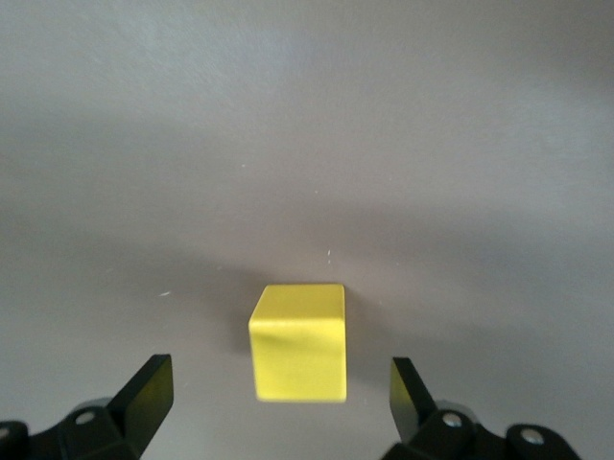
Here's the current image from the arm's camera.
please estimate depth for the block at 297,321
0.191 meters.
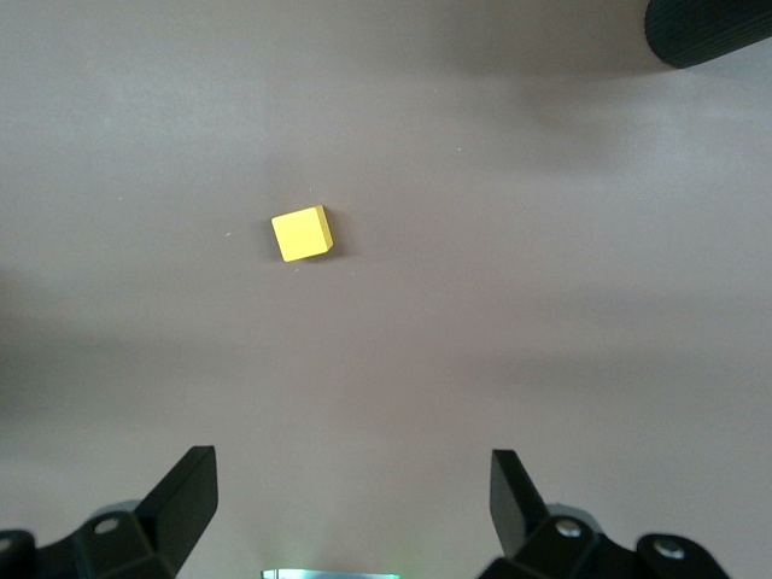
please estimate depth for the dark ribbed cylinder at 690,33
0.424 meters.
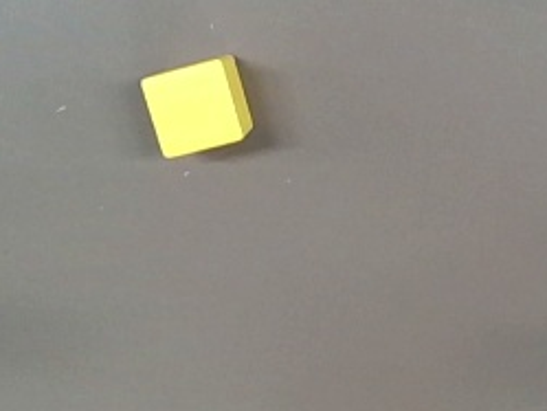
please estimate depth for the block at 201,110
0.495 meters.
